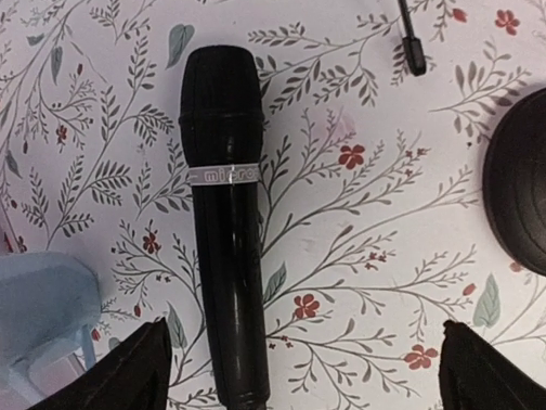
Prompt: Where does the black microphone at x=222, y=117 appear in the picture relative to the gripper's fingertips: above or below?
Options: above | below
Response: above

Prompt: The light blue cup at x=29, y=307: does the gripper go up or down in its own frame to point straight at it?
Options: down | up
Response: down

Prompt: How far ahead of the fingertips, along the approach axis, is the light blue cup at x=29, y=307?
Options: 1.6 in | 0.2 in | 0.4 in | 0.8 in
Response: 1.6 in

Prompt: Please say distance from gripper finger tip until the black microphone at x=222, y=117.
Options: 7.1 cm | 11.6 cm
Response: 11.6 cm

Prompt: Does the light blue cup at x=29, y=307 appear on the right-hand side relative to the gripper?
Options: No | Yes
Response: No

